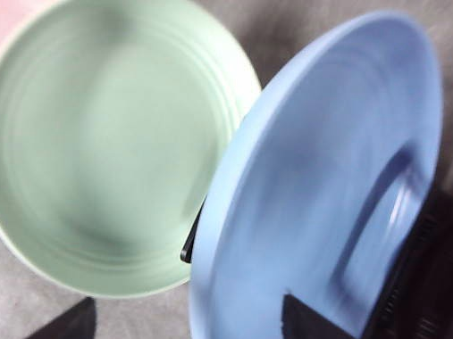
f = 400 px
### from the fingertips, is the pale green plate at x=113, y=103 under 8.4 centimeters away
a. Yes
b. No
b

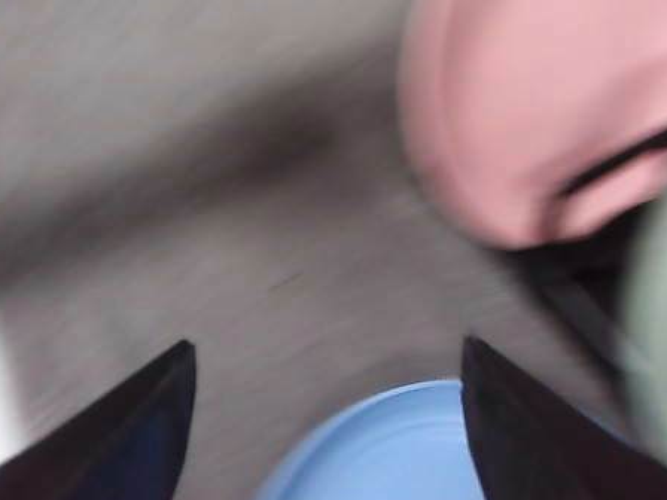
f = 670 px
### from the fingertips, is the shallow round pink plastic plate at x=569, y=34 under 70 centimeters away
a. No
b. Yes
b

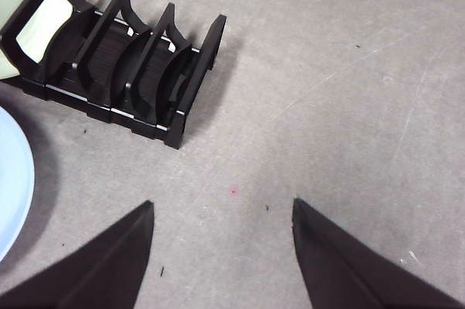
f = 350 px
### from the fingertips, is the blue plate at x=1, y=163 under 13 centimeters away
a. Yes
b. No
b

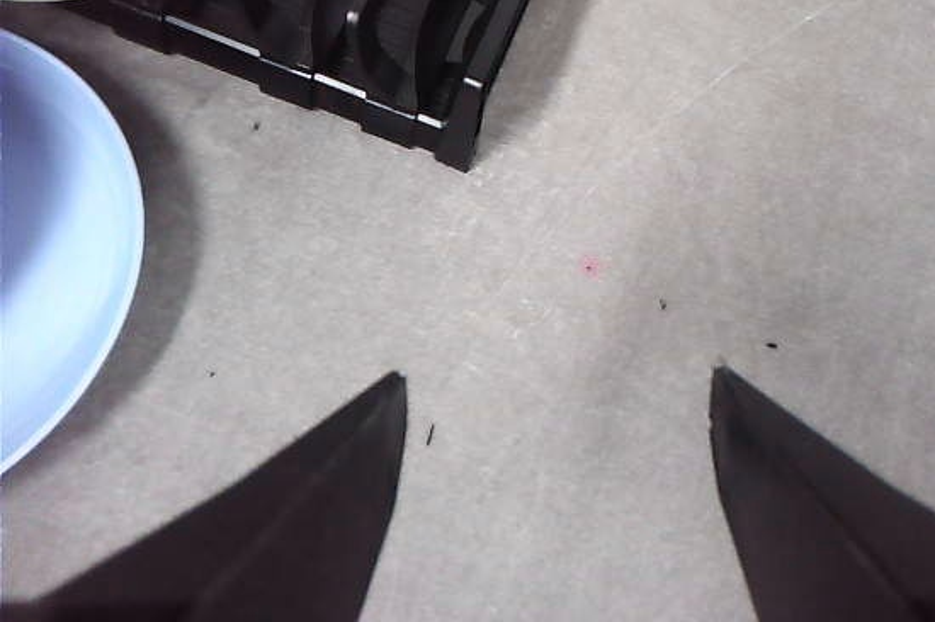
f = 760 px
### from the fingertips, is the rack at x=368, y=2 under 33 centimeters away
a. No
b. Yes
b

